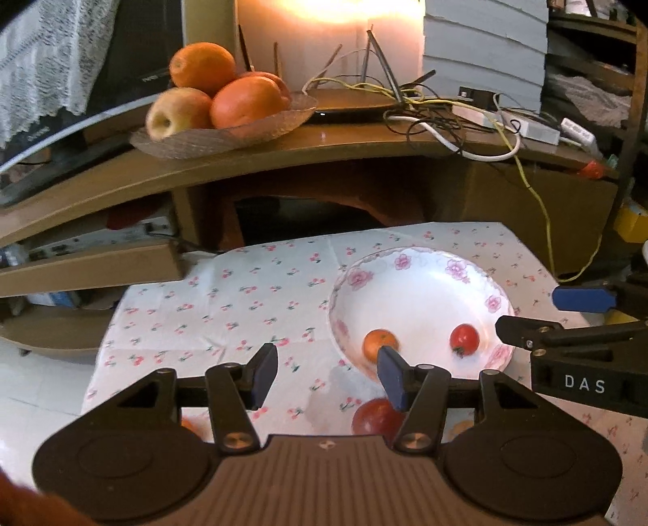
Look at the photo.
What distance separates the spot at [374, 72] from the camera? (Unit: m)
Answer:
In camera coordinates, the spot at [374, 72] has a depth of 0.573 m.
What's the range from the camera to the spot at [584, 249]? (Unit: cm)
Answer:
The depth of the spot at [584, 249] is 48.2 cm.
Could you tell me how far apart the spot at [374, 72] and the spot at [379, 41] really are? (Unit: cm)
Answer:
The real-world distance between the spot at [374, 72] and the spot at [379, 41] is approximately 8.3 cm.
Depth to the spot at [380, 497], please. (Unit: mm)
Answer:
The spot at [380, 497] has a depth from the camera of 43 mm.
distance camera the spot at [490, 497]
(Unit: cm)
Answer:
The estimated depth of the spot at [490, 497] from the camera is 3.8 cm.
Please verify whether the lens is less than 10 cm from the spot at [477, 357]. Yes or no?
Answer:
No
